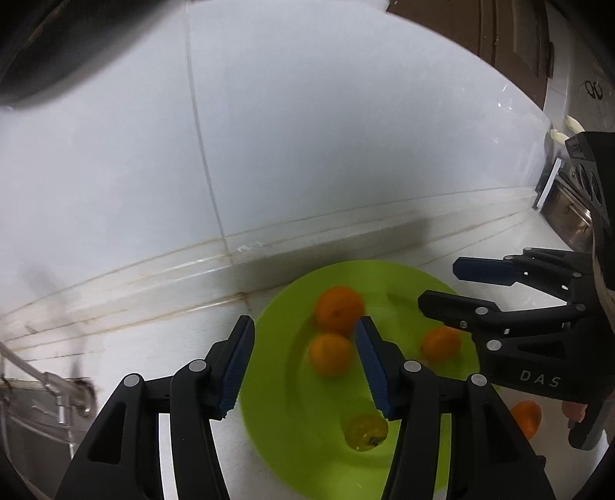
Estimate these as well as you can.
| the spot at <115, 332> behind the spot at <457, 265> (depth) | 3cm. |
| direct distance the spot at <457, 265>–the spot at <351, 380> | 12cm. |
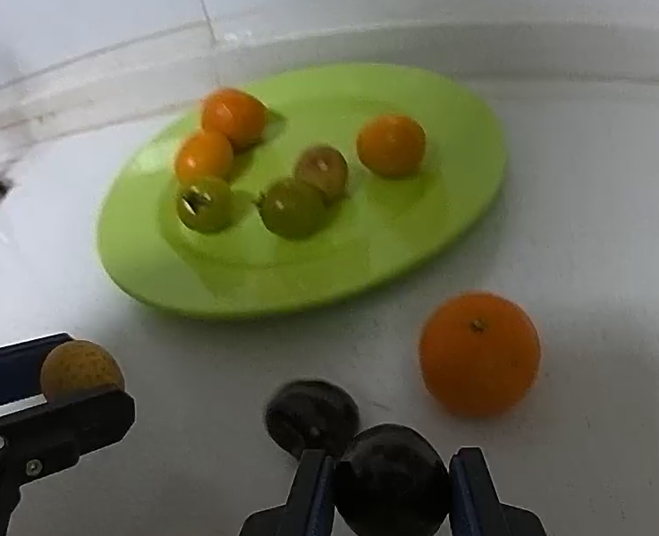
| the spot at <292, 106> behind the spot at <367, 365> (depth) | 14cm. |
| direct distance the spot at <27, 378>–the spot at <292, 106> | 25cm. |
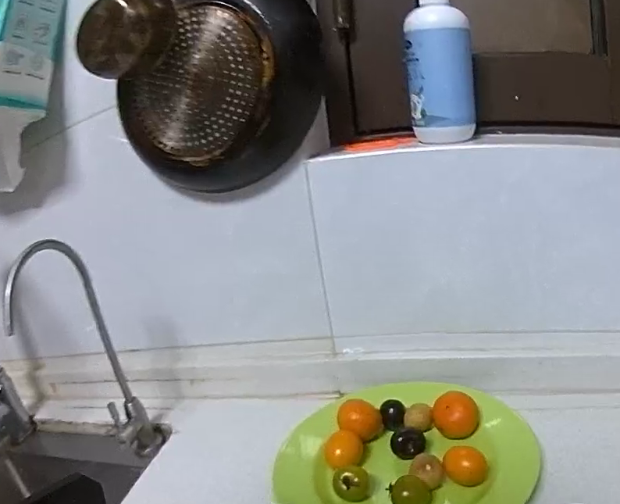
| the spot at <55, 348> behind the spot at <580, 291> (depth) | 24cm. |
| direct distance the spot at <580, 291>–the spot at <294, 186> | 29cm. |
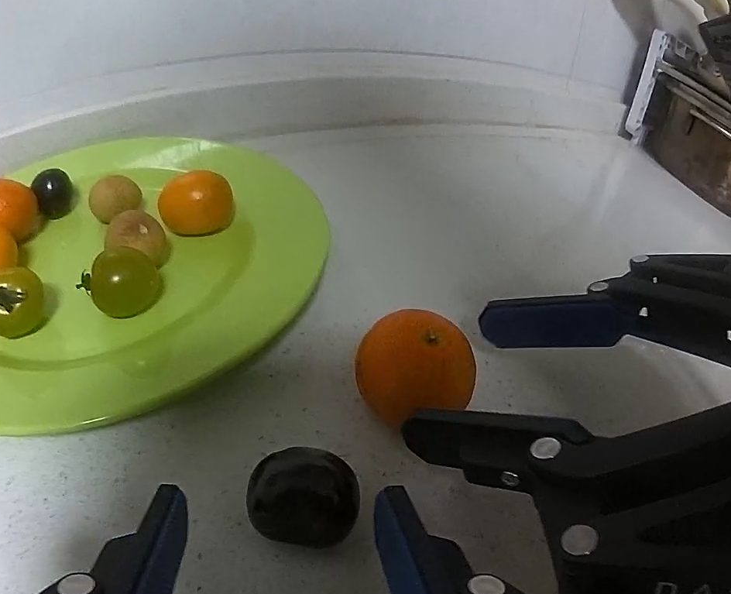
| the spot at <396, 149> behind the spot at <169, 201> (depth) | 14cm. |
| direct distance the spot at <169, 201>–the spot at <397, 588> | 19cm. |
